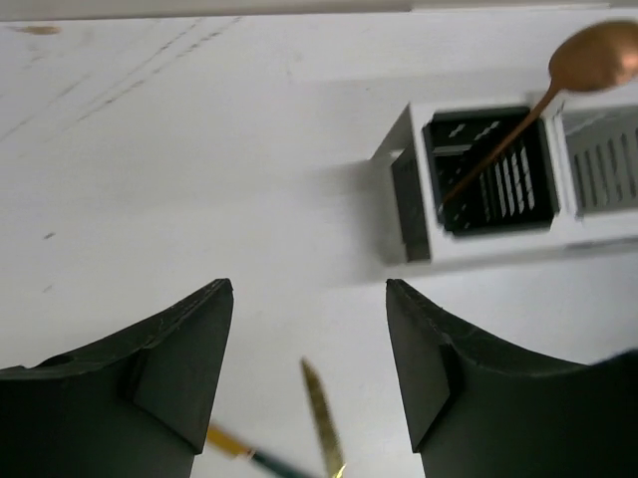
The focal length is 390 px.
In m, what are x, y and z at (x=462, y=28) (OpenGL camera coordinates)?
(0.149, 0.230, -0.410)

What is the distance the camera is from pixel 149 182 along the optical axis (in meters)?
0.371

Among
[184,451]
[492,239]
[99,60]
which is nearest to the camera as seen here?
[184,451]

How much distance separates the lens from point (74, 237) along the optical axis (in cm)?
36.1

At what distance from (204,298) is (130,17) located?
388 mm

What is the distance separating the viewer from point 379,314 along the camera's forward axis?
37.4cm

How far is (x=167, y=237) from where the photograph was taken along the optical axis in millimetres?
367

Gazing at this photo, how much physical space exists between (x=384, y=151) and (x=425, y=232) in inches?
4.84

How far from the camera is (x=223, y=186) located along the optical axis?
375 mm

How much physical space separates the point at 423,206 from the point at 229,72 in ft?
0.826

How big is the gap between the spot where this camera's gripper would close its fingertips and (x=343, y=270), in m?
0.228

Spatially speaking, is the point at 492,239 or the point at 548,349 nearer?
the point at 492,239

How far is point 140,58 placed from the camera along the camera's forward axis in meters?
0.381

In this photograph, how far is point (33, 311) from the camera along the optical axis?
351mm

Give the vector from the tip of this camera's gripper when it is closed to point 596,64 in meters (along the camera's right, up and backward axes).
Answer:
(0.167, 0.122, -0.078)

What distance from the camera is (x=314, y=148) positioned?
386mm

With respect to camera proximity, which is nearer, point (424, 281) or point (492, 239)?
point (492, 239)

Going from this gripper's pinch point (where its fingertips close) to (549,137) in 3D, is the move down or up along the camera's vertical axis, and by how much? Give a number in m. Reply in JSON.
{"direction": "up", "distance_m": 0.089}

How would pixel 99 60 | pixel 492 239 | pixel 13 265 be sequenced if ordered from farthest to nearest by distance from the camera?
1. pixel 99 60
2. pixel 13 265
3. pixel 492 239

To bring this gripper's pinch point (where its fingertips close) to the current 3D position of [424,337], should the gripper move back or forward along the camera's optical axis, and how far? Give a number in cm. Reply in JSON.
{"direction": "back", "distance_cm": 5.8}

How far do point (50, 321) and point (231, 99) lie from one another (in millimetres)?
268

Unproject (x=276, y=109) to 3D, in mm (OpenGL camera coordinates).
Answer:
(-45, 135, -387)

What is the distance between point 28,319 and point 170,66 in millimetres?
273

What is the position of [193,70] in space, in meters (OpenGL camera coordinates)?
(-0.127, 0.173, -0.384)

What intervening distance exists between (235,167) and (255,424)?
0.792 ft

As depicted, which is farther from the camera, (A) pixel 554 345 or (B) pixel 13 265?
(A) pixel 554 345

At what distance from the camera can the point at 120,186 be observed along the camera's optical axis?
36.8cm
